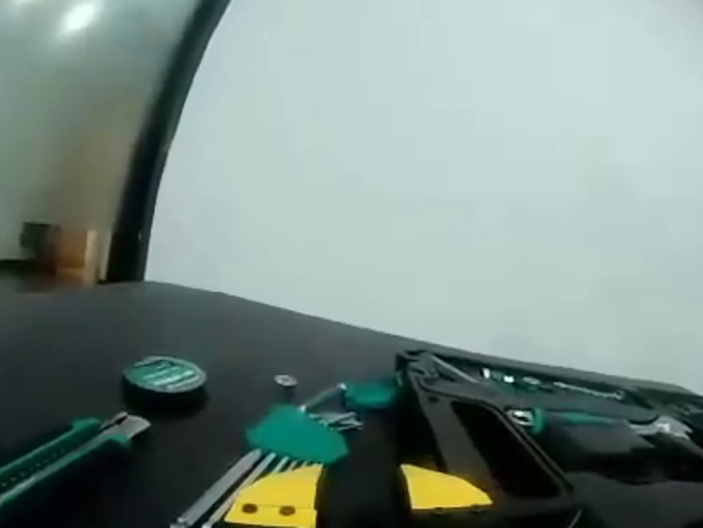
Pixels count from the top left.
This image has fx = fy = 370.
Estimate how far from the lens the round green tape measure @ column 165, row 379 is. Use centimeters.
Roughly 18.9 cm.
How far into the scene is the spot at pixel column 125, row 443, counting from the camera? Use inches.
Roughly 4.9 in.
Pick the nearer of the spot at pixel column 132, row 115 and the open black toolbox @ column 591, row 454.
The open black toolbox @ column 591, row 454.
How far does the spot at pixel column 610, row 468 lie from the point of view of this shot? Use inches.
Roughly 5.4 in.
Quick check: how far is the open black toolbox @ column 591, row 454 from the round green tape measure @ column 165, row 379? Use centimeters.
Roughly 24.3 cm.
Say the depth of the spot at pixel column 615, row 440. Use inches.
Roughly 6.4 in.
